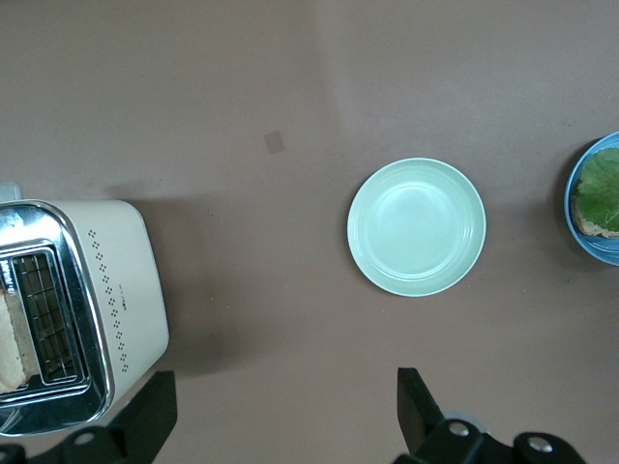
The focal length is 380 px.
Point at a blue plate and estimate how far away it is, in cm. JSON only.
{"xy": [604, 248], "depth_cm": 54.3}
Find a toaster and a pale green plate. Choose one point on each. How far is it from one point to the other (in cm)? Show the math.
Toaster: at (84, 316), depth: about 38.6 cm
Pale green plate: at (416, 217), depth: about 54.8 cm
Difference in the image plane: about 40.4 cm
Depth difference = 54.8 - 38.6 = 16.2 cm
Straight-line distance = sqrt(difference in the image plane^2 + depth difference^2) = sqrt(40.4^2 + 16.2^2) = 43.5 cm
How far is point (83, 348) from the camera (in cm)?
38.9
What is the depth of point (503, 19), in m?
0.53
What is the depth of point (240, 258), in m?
0.56
